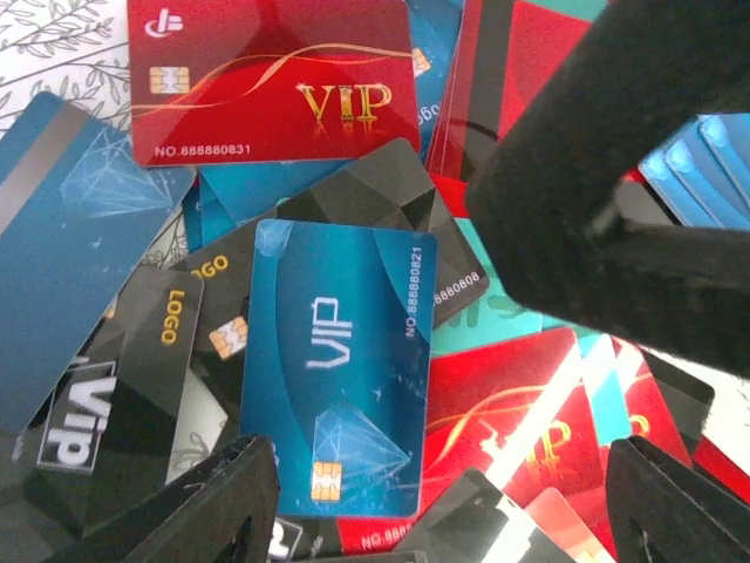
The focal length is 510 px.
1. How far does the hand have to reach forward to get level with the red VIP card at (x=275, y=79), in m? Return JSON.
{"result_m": 0.097}
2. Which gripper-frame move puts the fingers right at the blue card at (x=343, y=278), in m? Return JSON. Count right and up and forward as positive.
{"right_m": -0.030, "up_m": 0.008, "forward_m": 0.065}
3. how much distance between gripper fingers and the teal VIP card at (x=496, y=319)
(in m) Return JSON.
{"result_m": 0.072}
